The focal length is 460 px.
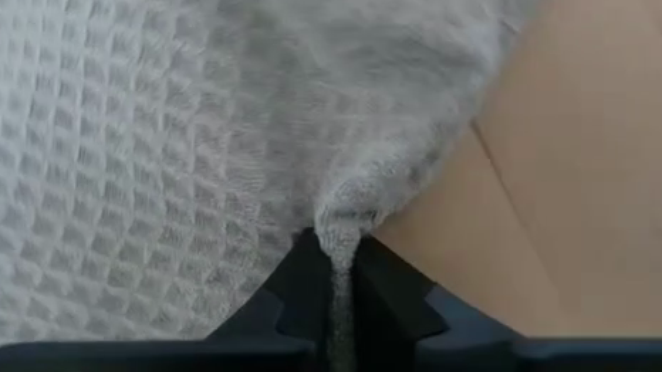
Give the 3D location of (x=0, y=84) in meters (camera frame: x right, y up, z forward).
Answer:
(-0.085, 0.026, 0.109)

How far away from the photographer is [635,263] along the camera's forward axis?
9.8 cm

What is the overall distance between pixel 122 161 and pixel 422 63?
0.241 ft

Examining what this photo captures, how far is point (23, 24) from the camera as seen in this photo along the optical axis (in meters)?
0.108

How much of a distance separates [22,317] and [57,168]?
1.53 inches

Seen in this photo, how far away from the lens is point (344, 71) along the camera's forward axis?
104 mm

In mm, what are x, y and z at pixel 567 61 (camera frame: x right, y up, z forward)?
(48, 26, 97)

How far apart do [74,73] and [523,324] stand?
118mm

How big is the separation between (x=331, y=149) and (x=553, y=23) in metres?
0.053

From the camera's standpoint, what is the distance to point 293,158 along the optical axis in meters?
0.107

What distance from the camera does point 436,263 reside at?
0.102 meters

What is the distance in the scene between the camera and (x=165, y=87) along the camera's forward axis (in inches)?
4.16

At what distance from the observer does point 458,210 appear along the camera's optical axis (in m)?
0.101

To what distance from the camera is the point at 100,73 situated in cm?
10.6

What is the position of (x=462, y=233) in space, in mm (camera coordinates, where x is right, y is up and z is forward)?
(28, -10, 102)

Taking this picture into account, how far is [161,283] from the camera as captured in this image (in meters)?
0.108

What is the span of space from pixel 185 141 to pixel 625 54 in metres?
0.095
